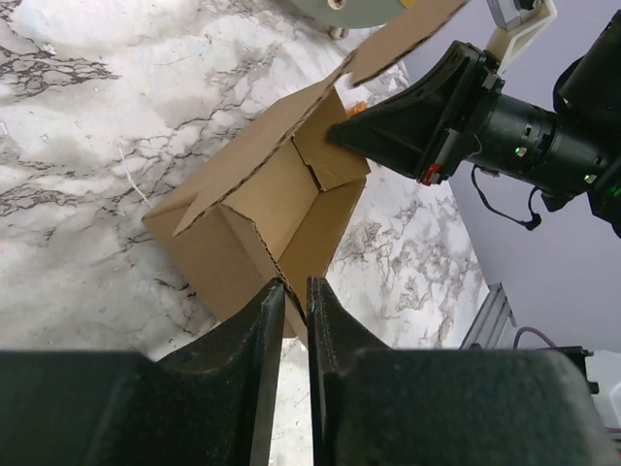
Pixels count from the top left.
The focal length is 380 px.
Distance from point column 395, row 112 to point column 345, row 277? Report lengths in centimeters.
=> 15.9 centimetres
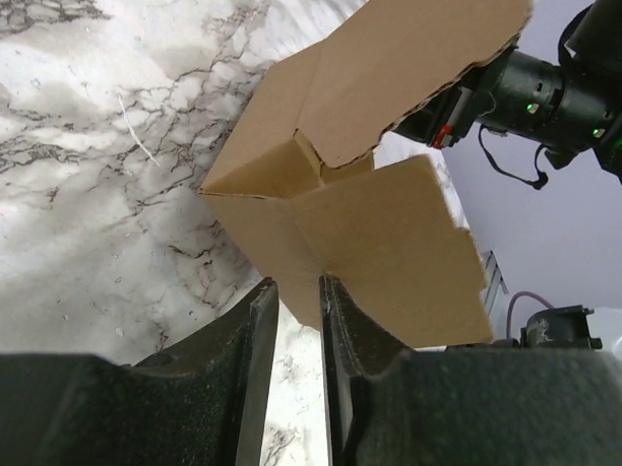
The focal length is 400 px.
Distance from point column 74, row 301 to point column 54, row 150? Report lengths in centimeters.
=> 6.9 centimetres
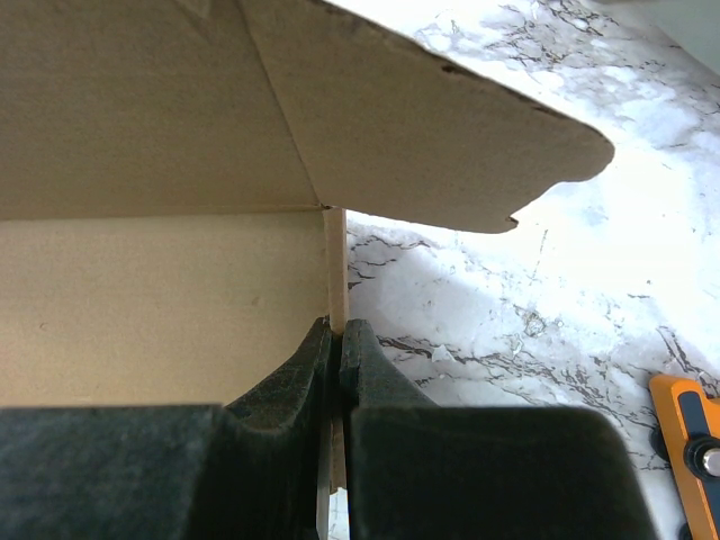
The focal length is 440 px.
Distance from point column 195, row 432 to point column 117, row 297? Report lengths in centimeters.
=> 17.5 centimetres
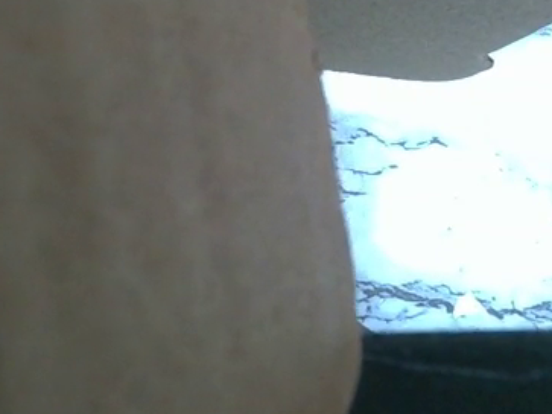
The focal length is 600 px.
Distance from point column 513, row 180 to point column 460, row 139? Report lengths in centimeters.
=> 2.1 centimetres
